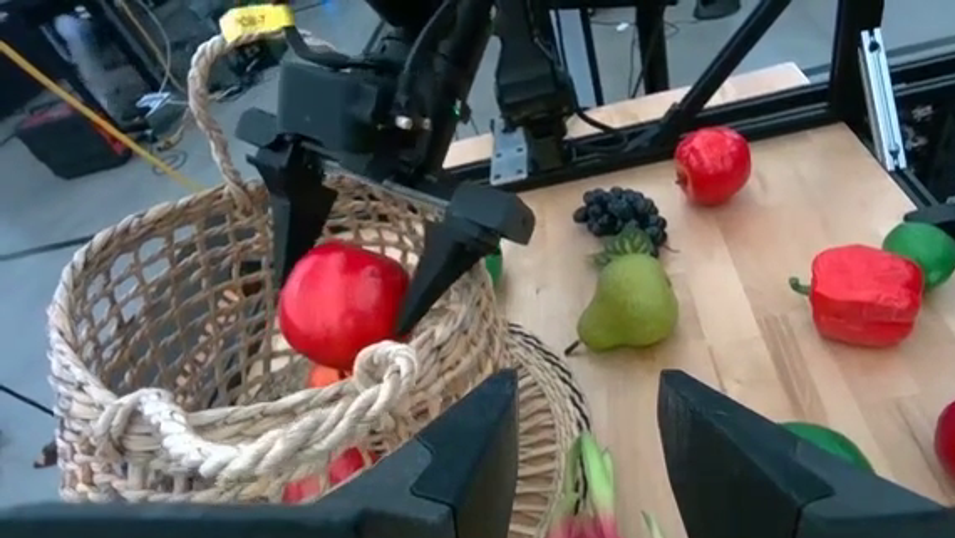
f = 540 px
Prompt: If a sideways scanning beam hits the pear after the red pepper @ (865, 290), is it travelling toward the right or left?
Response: left

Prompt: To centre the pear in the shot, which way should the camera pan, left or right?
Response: right

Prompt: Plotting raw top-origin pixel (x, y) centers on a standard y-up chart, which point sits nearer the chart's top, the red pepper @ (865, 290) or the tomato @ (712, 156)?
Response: the red pepper

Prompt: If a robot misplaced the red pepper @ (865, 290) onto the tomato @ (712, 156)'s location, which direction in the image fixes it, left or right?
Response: right

